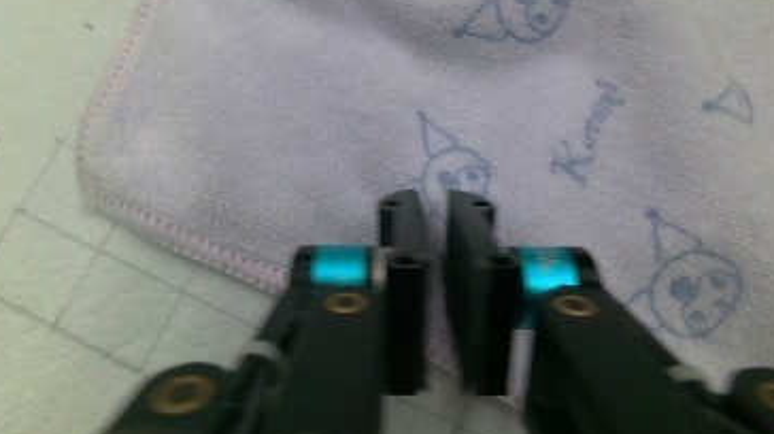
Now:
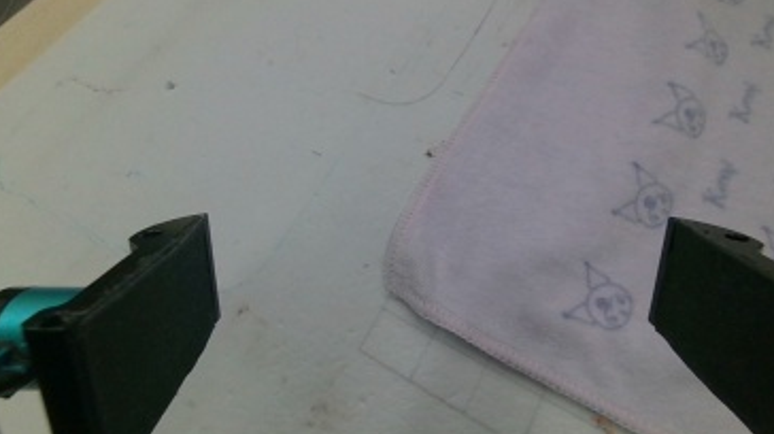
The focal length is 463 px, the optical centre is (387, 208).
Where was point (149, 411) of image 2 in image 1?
on the gripper
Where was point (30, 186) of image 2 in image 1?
out of view
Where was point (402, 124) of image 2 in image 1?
out of view
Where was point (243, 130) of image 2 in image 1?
out of view
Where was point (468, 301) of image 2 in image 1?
[160, 187]
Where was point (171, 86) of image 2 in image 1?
out of view
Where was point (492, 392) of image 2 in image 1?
[189, 334]
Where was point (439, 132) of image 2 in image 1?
out of view
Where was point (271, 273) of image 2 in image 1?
out of view
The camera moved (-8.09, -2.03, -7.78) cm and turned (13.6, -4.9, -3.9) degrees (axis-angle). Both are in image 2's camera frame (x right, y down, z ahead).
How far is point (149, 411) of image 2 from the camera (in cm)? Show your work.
Match in image 1: it moves with the camera, so can't triangulate
Depth: about 7.0 cm
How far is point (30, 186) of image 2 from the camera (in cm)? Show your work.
Match in image 1: out of view, so can't triangulate
Depth: about 23.6 cm
